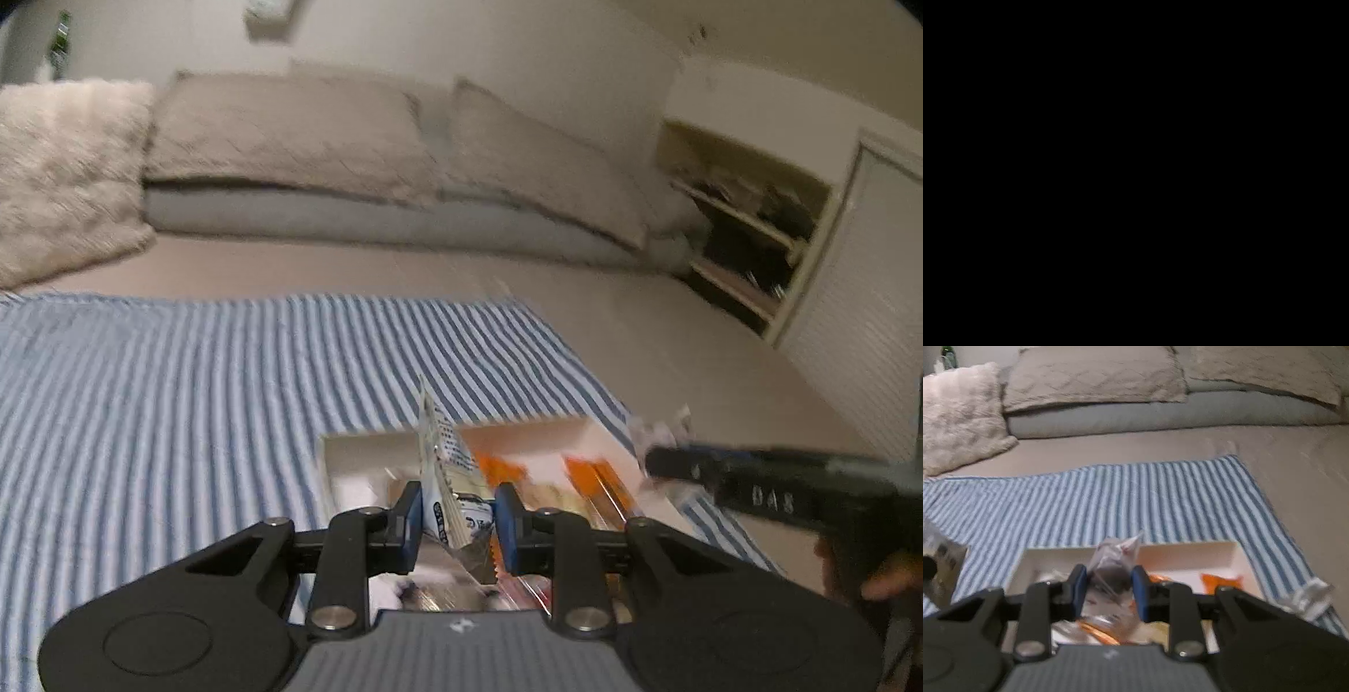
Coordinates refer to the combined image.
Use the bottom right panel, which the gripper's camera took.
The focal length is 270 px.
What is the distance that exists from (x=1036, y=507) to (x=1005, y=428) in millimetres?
523

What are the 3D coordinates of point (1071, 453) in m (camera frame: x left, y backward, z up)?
(0.204, -0.821, 0.207)

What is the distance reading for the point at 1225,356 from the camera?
87.3 centimetres

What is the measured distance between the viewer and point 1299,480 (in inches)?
23.95

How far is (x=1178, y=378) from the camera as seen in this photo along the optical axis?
89.9 centimetres

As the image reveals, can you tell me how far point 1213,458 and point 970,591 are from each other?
26.59 inches

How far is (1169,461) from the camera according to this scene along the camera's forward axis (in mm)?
734

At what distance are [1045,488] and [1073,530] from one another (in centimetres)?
18.9

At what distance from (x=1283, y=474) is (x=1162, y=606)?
2.238 ft

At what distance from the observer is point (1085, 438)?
93.0 cm

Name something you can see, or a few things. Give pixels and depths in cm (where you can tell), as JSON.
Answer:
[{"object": "fluffy pillow", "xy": [957, 416], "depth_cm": 70.5}, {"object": "crumpled white wrapper", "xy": [1312, 598], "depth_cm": 28.1}, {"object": "bed", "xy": [1327, 480], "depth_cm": 59.8}, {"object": "white box", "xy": [1241, 553], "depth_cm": 35.9}, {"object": "clear wrapper", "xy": [1113, 557]}]

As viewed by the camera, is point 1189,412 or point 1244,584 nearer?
point 1244,584

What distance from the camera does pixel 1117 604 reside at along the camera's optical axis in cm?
13.5

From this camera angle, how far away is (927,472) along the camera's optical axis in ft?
2.359

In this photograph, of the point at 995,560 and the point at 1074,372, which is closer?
the point at 995,560

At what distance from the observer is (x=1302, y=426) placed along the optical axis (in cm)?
92.3

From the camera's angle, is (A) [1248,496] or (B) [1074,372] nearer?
(A) [1248,496]

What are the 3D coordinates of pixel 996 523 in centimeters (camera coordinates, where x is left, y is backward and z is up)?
(30.0, -52.9, -1.1)
